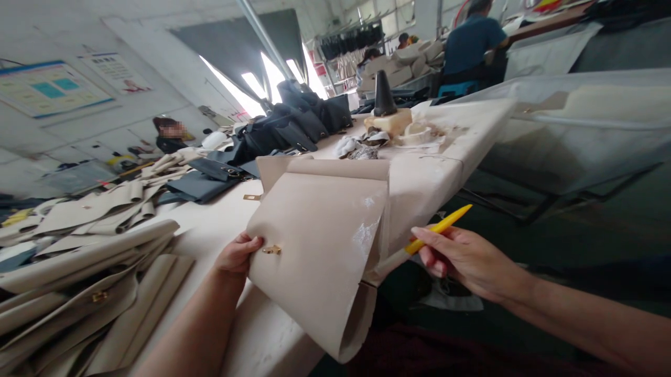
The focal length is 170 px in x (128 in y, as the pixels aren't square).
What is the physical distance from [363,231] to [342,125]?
84.4 cm

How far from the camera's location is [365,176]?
282 millimetres

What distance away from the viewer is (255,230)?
0.852 feet

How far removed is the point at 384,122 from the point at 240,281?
0.601 meters

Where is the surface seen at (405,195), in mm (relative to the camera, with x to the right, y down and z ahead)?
(141, 14, 354)

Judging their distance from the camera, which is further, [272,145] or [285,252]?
[272,145]

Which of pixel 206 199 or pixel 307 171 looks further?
pixel 206 199

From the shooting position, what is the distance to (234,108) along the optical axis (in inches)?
163.55

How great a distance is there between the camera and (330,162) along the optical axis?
32.0 centimetres

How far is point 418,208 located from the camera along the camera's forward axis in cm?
31.9

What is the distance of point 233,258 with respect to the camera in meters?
0.255

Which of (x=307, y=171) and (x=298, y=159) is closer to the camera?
(x=307, y=171)

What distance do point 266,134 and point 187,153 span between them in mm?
1286

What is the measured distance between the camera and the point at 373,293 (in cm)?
21.3

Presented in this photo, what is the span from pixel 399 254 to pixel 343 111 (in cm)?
88.8

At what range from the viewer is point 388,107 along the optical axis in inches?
19.30

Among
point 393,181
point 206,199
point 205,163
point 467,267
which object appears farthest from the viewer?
point 205,163

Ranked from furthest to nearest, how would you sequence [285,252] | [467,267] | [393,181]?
[393,181]
[285,252]
[467,267]

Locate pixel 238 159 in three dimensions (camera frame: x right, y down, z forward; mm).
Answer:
(-530, -218, 884)

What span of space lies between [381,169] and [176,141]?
9.346 feet

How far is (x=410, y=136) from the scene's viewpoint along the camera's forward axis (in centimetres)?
48.6

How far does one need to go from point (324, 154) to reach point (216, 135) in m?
1.394

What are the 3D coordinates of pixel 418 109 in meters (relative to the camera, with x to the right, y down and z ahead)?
(0.293, -0.400, 0.620)
